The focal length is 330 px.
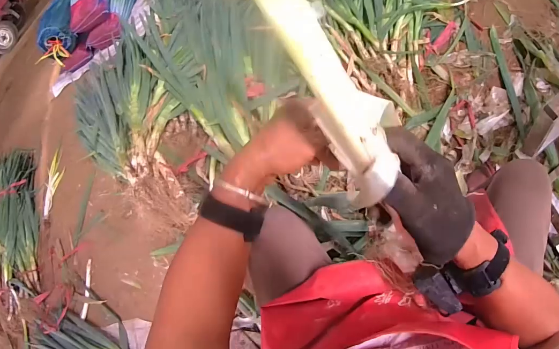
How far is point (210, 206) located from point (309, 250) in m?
0.251

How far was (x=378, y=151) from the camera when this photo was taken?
9.95 inches

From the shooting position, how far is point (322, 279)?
42.7 cm

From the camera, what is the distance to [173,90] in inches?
40.82

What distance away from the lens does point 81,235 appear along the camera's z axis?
1.293 meters

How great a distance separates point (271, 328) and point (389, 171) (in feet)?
0.970

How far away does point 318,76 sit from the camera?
226 mm

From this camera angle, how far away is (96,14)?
158.8 cm

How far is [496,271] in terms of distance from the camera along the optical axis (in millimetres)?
255

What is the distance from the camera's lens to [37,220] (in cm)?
145.6

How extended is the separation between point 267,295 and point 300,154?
0.929ft

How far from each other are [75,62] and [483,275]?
2.357m

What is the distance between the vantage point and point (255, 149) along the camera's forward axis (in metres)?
0.311

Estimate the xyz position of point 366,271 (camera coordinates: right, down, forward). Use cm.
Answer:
(11.0, 12.9, 40.9)

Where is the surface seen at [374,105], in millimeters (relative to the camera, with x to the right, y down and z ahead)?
(71, -51, 237)

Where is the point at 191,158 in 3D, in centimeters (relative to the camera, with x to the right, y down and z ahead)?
(-28.0, -4.7, 102.1)
